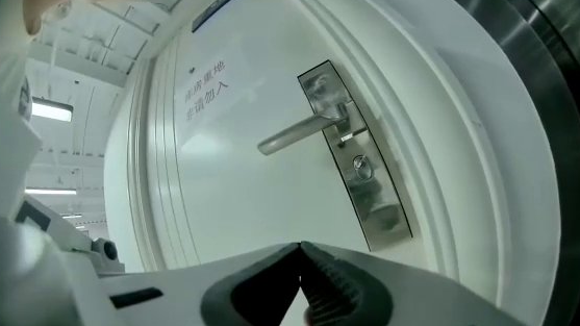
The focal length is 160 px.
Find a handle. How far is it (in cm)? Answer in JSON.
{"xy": [334, 115], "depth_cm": 19.1}
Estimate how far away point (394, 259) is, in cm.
20.1
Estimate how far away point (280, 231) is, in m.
0.274
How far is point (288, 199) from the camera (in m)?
0.272
